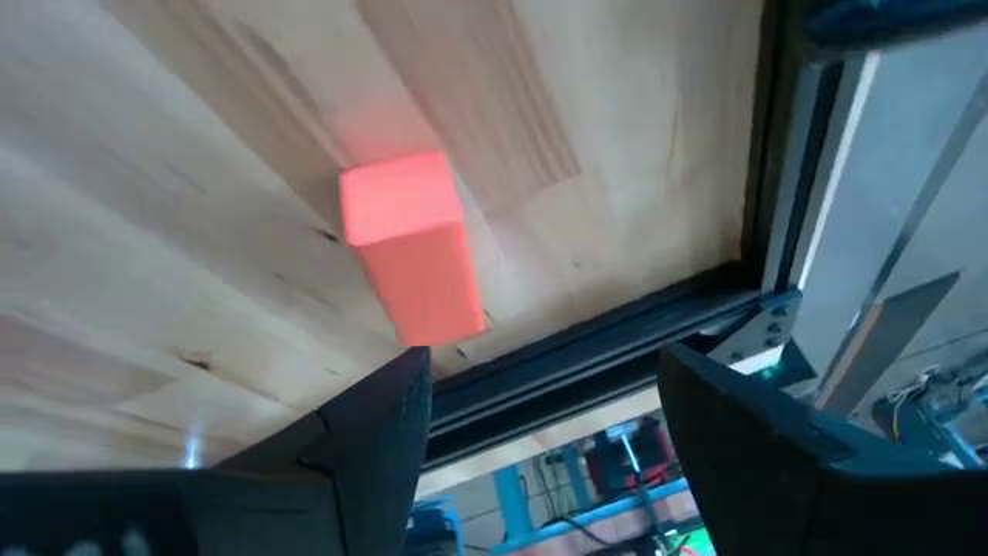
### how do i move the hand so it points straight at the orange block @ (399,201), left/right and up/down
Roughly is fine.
left 39 millimetres and up 27 millimetres

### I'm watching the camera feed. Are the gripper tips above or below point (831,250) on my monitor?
below

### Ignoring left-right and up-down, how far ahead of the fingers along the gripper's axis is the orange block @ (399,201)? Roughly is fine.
40 millimetres

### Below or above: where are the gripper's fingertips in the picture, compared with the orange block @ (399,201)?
below

